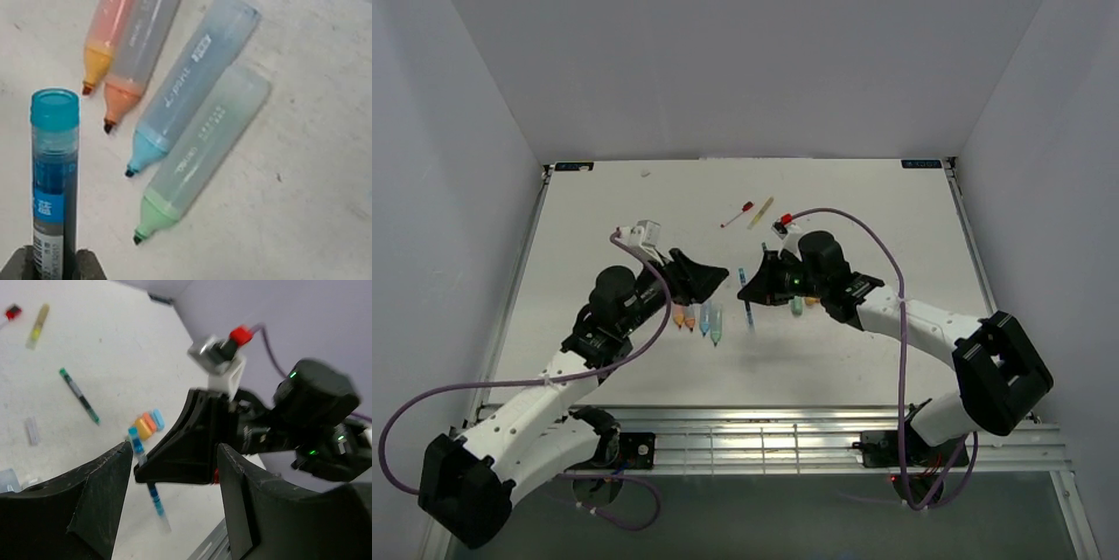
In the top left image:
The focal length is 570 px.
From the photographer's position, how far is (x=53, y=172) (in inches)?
4.43

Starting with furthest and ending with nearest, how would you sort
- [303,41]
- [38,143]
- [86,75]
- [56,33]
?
[56,33]
[86,75]
[303,41]
[38,143]

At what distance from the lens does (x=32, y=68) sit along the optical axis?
1.188 feet

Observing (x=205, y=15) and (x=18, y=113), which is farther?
(x=18, y=113)

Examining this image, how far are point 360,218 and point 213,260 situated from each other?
0.230 feet

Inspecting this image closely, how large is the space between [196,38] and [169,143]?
0.05 metres

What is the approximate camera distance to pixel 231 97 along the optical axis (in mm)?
270

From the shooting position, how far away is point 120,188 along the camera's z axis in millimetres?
312

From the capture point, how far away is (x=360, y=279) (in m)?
0.24

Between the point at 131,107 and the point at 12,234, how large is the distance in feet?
0.40

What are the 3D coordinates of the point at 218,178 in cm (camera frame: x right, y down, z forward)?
(1.5, 1.9, 28.1)

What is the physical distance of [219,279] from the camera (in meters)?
0.27

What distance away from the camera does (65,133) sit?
110mm

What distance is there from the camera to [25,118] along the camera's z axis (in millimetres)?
360

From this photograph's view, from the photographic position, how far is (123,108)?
30.8cm

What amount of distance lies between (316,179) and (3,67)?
0.23m

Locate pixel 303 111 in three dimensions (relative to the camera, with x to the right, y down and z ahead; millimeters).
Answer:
(50, -12, 264)

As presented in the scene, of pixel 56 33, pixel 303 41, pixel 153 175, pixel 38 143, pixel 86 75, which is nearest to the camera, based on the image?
pixel 38 143

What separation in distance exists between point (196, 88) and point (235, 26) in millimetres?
33

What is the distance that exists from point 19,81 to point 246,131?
6.59 inches

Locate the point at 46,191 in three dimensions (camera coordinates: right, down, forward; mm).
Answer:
(-29, 10, 114)

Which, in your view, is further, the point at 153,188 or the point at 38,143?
the point at 153,188

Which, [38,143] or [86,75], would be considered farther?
[86,75]
